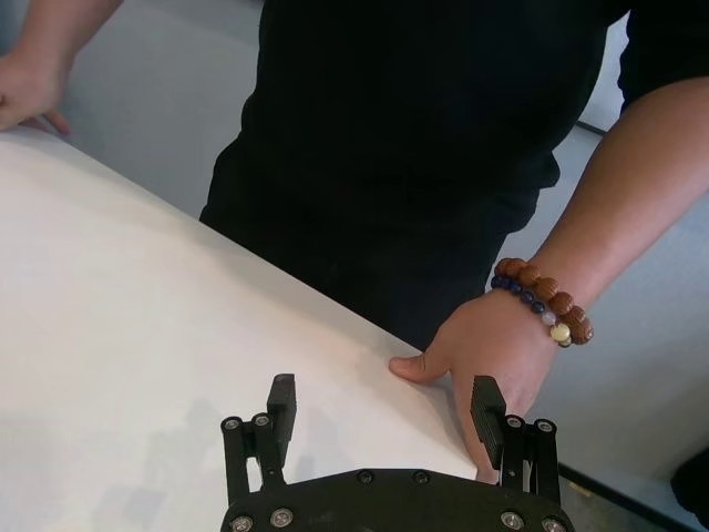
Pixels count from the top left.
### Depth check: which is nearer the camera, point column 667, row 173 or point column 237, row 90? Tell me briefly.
The closer one is point column 667, row 173.

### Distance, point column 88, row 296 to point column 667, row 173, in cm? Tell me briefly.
About 40.0 centimetres apart.

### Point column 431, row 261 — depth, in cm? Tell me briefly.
Approximately 46.0 centimetres.

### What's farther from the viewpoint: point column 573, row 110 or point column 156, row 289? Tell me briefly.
Point column 573, row 110 is the farther one.

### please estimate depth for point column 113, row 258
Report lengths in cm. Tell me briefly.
About 33.8 centimetres from the camera.

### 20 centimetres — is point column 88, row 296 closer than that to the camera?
no

